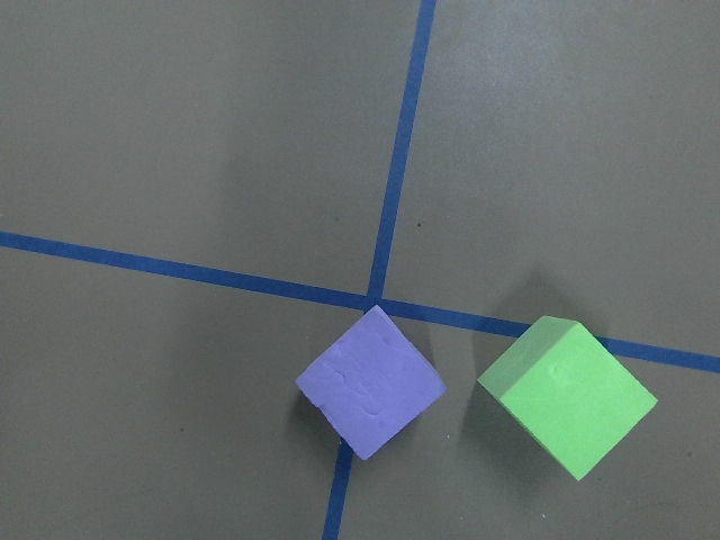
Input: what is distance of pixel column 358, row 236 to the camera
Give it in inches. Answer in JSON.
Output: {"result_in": 13.5}
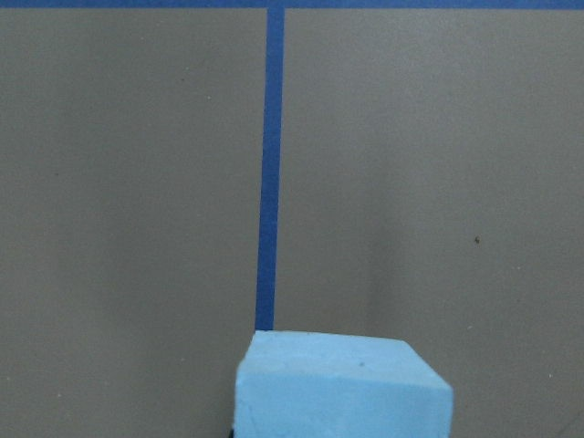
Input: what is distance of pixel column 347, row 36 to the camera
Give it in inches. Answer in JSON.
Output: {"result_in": 9.2}
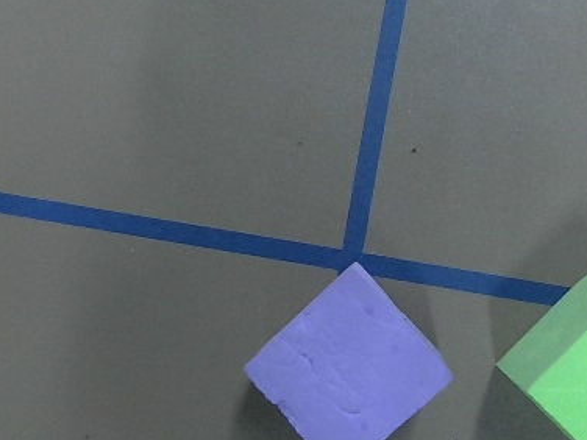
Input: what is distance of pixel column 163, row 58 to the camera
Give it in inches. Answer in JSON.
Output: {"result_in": 13.8}
